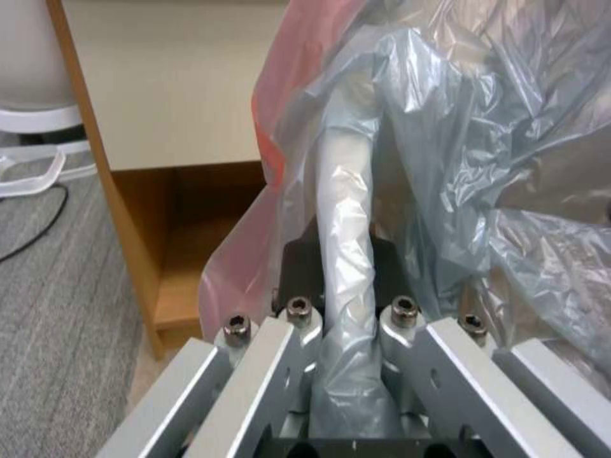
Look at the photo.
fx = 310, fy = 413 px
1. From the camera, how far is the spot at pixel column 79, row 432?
17.6 inches.
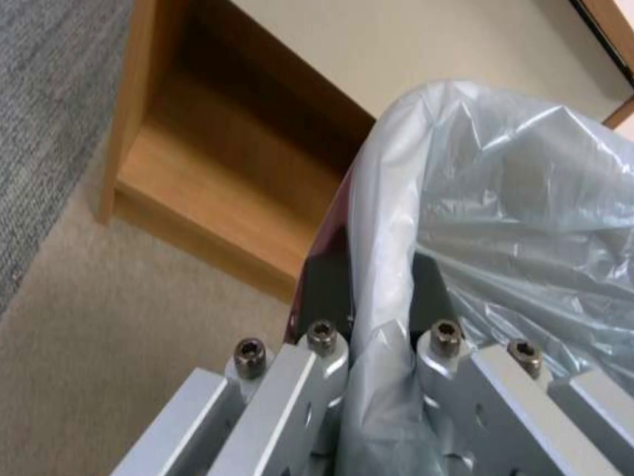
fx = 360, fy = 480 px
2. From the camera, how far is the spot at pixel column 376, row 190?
4.1 inches.
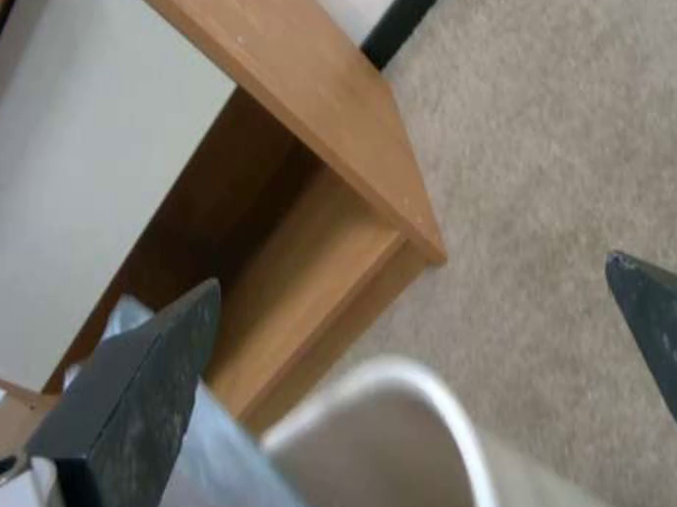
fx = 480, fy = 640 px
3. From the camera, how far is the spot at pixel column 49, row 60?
15.3 inches.
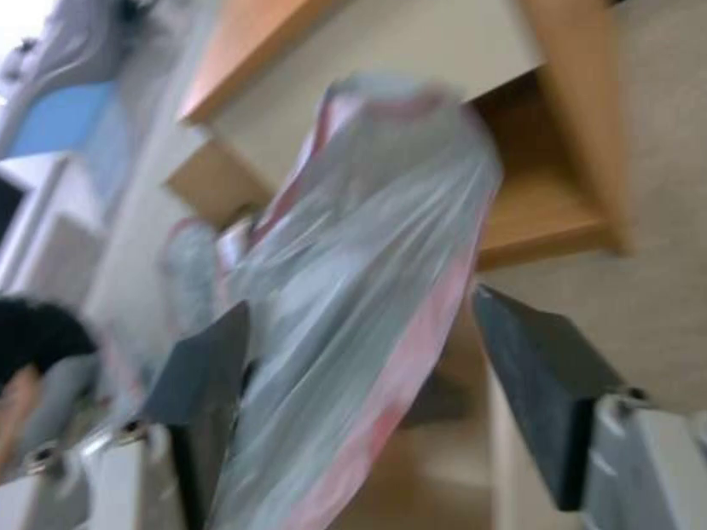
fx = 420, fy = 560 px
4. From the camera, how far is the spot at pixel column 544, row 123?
24.9 inches.
